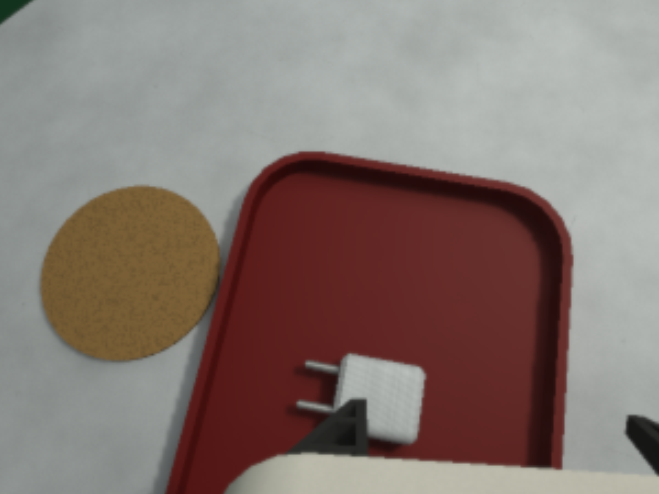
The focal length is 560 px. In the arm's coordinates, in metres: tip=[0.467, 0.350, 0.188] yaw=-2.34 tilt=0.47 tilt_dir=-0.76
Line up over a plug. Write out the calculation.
Plug: at (383, 396)
Spot straight below the gripper: (430, 413)
Error right in the image ≈ -0.025 m
Error up in the image ≈ 0.006 m
Image right, in the arm's axes = (cos(yaw), sin(yaw)) = (cos(-2.34), sin(-2.34)) = (-0.696, -0.718)
Image up, in the arm's axes = (-sin(yaw), cos(yaw)) = (0.718, -0.696)
Move = error right × image right + error up × image up = -0.025 × (-0.696, -0.718) + 0.006 × (0.718, -0.696) = (0.022, 0.014) m
New position = tip + move = (0.467, 0.350) + (0.022, 0.014) = (0.489, 0.364) m
Length of the move = √(0.022² + 0.014²) = 0.026 m
Already lined up (within 0.02 m)? 0.026 ≥ 0.02, so no
